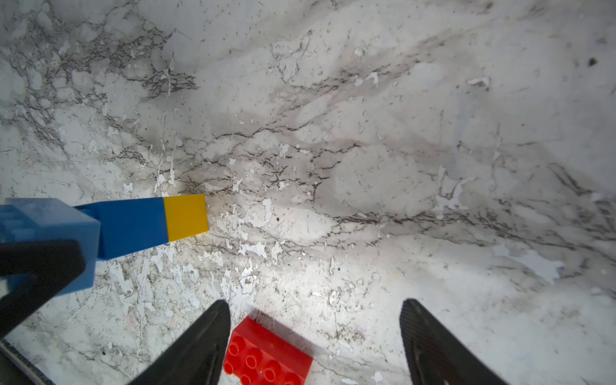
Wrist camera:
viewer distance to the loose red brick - 16.1 centimetres
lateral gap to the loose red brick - 3.2 centimetres left
